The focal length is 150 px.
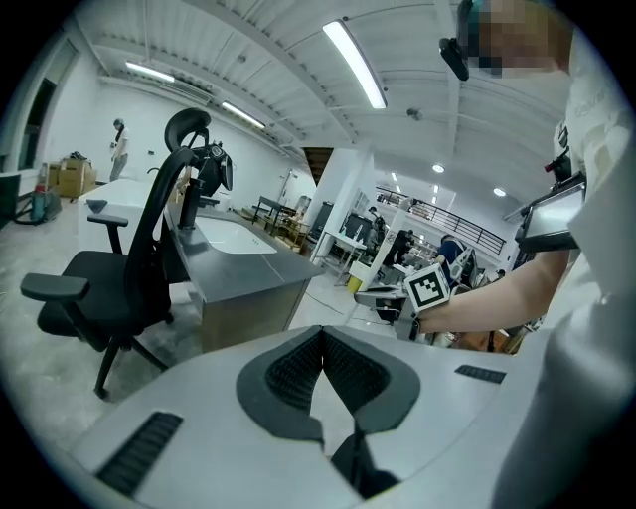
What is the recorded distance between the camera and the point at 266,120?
9.255ft

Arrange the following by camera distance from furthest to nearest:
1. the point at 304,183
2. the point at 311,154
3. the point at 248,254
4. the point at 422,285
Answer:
the point at 304,183
the point at 311,154
the point at 248,254
the point at 422,285

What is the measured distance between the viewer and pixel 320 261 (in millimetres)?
2963

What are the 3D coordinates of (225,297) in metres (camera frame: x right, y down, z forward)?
(-0.184, 0.089, 0.260)

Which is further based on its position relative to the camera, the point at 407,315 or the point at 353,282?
the point at 353,282

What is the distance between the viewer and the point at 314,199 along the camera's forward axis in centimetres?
333.0

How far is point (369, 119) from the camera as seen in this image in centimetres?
204.7

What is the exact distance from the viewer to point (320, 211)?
11.180ft

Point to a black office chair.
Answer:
(98,288)

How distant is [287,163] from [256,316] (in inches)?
228.67

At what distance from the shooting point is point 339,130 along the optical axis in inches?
106.04

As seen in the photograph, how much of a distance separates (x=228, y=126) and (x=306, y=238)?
3.889 metres

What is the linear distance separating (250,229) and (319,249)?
2.057 m

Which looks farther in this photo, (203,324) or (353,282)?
(353,282)

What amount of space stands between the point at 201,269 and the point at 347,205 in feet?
9.105

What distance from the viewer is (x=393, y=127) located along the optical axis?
1.966 m

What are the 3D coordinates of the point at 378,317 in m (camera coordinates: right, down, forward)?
(0.853, 0.947, 1.989)

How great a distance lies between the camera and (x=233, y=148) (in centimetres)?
349.8
